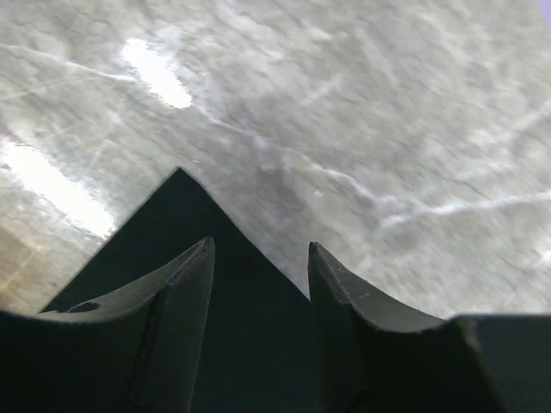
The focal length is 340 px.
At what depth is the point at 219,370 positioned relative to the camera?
218mm

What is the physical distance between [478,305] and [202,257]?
0.231 m

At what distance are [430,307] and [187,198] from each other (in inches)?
7.42

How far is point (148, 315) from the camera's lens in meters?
0.073

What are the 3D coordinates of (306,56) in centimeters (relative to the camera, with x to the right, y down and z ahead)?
(1.8, -8.3, 18.3)

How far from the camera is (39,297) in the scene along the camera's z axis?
0.603ft

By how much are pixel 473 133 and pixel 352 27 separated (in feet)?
0.348

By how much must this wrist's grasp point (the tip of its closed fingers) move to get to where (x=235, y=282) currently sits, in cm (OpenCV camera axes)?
(-1.8, 2.8, 5.7)

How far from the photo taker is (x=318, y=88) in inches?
7.43

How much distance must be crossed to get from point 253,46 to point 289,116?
1.61 inches

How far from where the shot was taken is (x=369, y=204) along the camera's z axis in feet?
0.699

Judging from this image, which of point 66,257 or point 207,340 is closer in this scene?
point 66,257

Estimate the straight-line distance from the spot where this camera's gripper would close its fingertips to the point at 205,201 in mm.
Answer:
57

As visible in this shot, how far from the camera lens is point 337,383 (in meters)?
0.079

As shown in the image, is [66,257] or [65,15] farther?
[66,257]

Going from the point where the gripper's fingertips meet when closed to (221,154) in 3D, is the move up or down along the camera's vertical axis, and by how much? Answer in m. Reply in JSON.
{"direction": "up", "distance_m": 0.048}

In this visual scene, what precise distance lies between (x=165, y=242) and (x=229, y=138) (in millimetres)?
69

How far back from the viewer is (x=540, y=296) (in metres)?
0.266

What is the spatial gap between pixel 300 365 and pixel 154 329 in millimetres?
179

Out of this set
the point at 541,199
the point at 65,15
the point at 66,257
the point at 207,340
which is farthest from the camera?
the point at 541,199

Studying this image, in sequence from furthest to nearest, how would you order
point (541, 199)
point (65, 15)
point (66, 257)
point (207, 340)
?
point (541, 199) > point (207, 340) > point (66, 257) > point (65, 15)

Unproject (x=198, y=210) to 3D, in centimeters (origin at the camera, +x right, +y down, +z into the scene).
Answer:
(-4.3, 0.1, 19.1)

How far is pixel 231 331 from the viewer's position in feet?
0.699

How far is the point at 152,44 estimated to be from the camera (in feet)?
0.546

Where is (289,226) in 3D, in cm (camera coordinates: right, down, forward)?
(0.9, 1.1, 20.5)

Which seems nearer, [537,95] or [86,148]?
[86,148]

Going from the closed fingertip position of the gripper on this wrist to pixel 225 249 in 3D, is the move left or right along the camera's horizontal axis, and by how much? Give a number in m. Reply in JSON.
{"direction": "left", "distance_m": 0.023}
